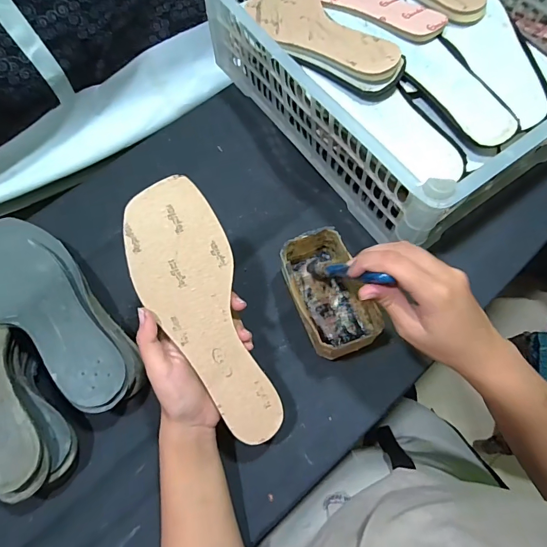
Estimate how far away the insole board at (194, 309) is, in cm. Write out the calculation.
Edge pixels: (160, 180), (248, 444)
Real span ≈ 24.2 cm
Span in pixels = √((248 - 160)² + (444 - 180)²) = 278 px
Focal length ≈ 390 px
Depth = focal length × real span / span in pixels = 390 × 24.2 / 278 = 33.9 cm
